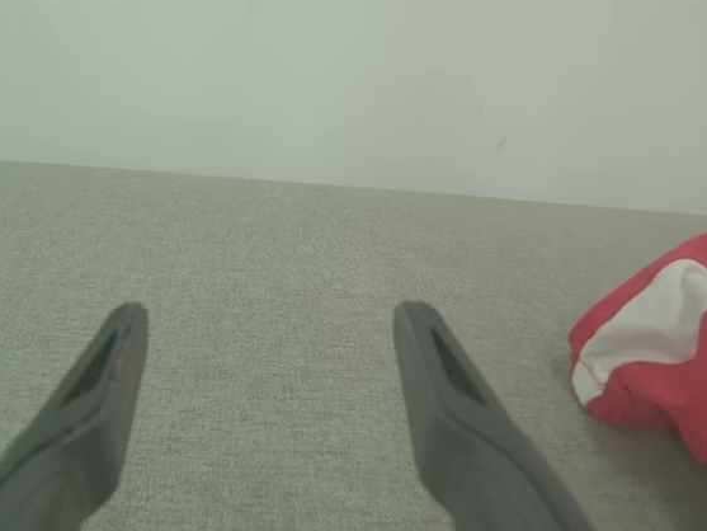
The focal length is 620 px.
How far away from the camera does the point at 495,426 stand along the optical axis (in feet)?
0.263

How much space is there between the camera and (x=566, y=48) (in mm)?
636

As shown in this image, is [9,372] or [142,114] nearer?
[9,372]

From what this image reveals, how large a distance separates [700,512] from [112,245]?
0.300 metres

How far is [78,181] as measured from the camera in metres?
0.418

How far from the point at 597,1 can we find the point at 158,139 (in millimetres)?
440

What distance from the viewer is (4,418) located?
0.215 metres

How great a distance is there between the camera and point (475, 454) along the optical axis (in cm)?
7.6

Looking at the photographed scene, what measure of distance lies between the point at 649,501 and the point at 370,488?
10.7cm

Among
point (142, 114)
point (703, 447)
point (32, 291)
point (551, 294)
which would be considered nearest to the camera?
point (703, 447)

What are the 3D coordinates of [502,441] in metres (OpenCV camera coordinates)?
(0.018, 0.022, 0.077)

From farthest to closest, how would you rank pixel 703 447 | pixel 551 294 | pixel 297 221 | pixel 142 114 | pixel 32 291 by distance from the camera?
1. pixel 142 114
2. pixel 297 221
3. pixel 551 294
4. pixel 32 291
5. pixel 703 447

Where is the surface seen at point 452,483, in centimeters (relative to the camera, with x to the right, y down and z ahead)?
(1.3, 2.9, 8.1)

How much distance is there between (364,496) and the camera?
0.707ft

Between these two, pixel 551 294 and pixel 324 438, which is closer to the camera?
pixel 324 438

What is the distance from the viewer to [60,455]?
0.230 ft

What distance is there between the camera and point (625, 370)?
257 millimetres

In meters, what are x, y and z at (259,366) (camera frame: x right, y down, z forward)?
(-0.040, 0.044, 0.261)

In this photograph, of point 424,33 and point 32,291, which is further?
point 424,33

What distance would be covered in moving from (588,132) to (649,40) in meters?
0.099

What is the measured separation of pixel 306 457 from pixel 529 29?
529 mm

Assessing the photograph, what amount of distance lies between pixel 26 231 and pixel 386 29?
0.400 m

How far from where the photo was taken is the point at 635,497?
239 millimetres
